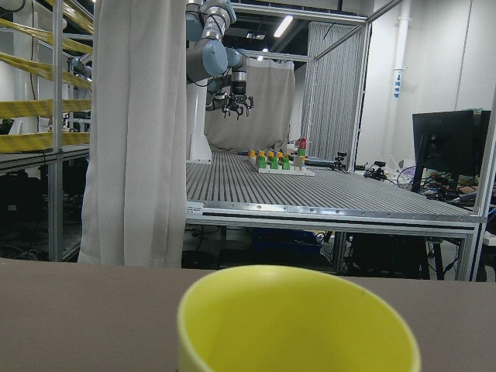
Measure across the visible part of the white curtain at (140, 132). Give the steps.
Real size ≈ 25.5 cm
Edges: (91, 129), (186, 135)
Apparent size = √((186 − 91)² + (135 − 129)²) = 95 px
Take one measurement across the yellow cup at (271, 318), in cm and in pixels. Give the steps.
Real size ≈ 7.0 cm
Edges: (177, 318), (401, 318)
Apparent size = 401 − 177 = 224 px
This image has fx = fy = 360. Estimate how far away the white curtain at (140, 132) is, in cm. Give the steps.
Distance = focal length × real size ÷ apparent size = 360 × 25.5 ÷ 95 = 96.6 cm
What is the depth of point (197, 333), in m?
0.122
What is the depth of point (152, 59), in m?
0.938
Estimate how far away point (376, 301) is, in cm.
12.4
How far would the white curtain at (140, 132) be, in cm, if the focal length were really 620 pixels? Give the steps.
Distance = focal length × real size ÷ apparent size = 620 × 25.5 ÷ 95 = 166.4 cm
